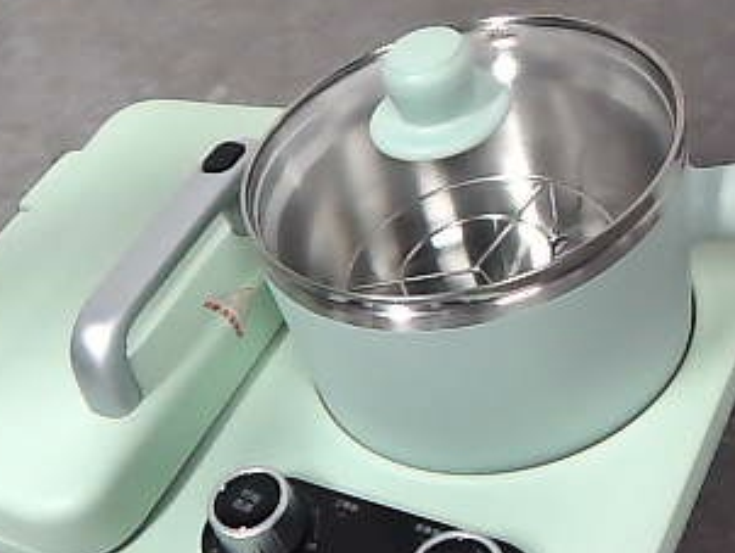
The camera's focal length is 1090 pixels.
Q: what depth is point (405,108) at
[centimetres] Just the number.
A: 38.0
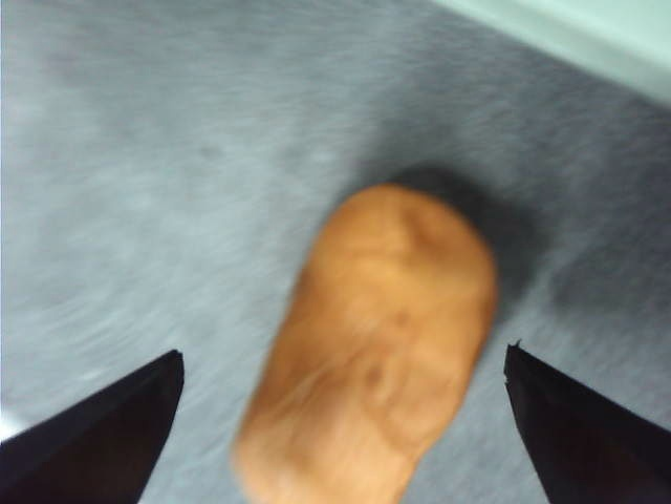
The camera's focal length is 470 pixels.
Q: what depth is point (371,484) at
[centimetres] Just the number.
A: 11.2
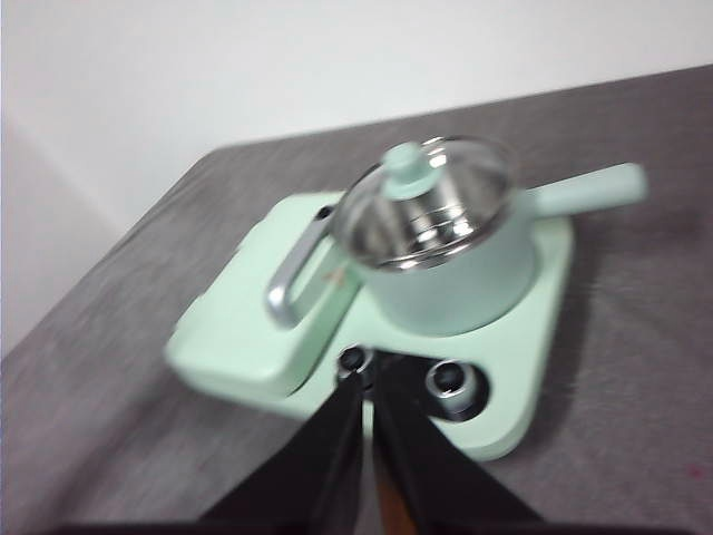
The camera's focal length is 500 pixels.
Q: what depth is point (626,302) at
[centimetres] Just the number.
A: 43.3
